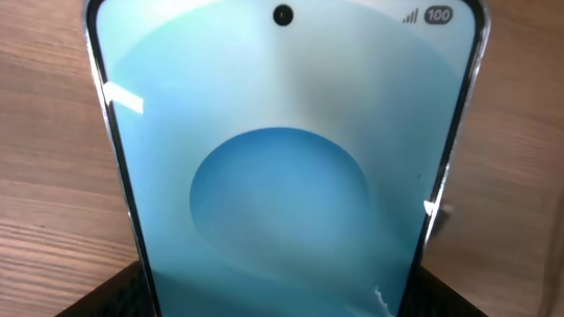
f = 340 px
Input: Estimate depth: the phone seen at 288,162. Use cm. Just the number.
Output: 7.3
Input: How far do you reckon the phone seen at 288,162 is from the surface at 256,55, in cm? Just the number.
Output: 2.3
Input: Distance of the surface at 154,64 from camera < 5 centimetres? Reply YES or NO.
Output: NO
